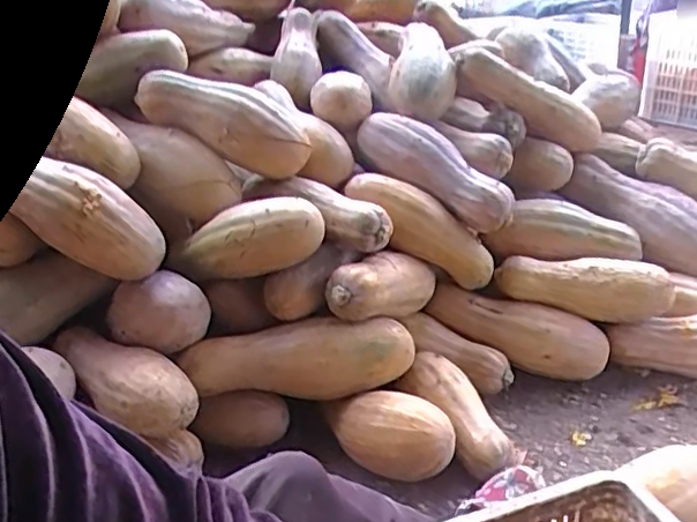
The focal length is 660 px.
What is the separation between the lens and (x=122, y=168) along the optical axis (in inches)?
41.44

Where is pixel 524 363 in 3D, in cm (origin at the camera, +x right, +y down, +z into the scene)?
(33.3, 19.3, 125.1)

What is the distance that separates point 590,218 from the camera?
4.300 feet

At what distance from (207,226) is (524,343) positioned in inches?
23.79

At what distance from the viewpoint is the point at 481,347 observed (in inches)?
49.10

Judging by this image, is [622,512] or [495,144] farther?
[495,144]

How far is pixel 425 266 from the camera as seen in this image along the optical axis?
1.22 metres

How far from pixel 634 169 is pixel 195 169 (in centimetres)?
92.9

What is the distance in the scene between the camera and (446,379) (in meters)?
1.12

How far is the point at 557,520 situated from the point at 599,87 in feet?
3.77

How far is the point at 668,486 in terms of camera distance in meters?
0.90

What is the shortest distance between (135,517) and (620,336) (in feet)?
3.81

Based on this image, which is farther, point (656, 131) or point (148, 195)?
point (656, 131)

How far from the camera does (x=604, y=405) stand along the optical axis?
122.5 centimetres

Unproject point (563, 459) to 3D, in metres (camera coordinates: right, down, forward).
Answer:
(0.365, 0.335, 1.121)

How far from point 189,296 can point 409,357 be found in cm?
37.0

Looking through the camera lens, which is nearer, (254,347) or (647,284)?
(254,347)

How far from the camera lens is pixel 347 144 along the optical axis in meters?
1.23

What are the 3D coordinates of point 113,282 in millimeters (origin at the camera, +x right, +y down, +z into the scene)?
(-386, 35, 1087)

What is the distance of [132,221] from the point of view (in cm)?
101.0

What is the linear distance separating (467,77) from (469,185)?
298 millimetres

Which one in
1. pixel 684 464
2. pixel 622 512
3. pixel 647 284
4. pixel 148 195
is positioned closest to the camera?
pixel 622 512

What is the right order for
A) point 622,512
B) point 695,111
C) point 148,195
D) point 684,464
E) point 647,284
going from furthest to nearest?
point 695,111 → point 647,284 → point 148,195 → point 684,464 → point 622,512
